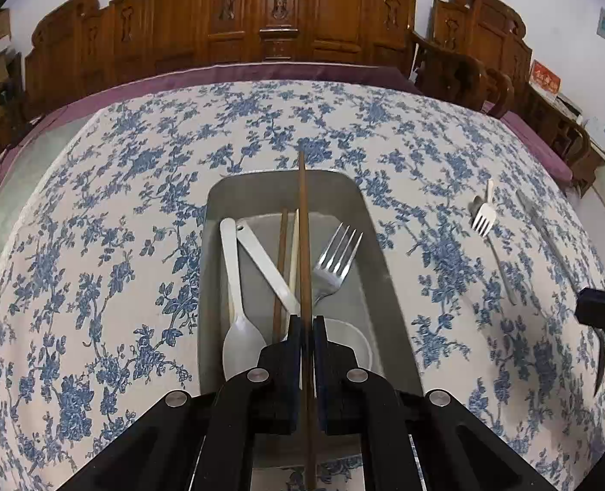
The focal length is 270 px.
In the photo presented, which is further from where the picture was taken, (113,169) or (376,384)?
(113,169)

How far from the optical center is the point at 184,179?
0.284 metres

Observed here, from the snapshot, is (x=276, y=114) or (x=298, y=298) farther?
(x=276, y=114)

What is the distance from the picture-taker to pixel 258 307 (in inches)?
7.92

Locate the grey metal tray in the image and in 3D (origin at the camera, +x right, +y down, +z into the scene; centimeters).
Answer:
[215,241], at (-7.1, -0.4, 20.7)

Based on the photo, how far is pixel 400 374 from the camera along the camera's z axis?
0.495 ft

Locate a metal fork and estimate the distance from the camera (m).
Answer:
[336,262], 0.220 m

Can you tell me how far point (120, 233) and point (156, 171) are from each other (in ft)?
0.334

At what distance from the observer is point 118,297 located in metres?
0.195

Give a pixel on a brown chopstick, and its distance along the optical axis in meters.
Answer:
(303,232), 0.152 meters

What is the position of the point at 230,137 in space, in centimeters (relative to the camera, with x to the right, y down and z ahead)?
(-9.9, -15.0, 33.6)

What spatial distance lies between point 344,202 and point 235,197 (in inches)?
3.83

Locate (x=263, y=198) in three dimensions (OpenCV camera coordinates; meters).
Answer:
(-0.035, -0.043, 0.237)

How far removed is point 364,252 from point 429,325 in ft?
0.283

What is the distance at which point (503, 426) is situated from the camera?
0.141m

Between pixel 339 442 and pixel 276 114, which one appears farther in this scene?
pixel 276 114

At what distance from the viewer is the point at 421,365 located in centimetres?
18.0

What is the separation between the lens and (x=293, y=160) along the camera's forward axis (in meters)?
0.312

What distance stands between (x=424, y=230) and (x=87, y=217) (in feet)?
1.299

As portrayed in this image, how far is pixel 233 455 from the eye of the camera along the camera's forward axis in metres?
0.046
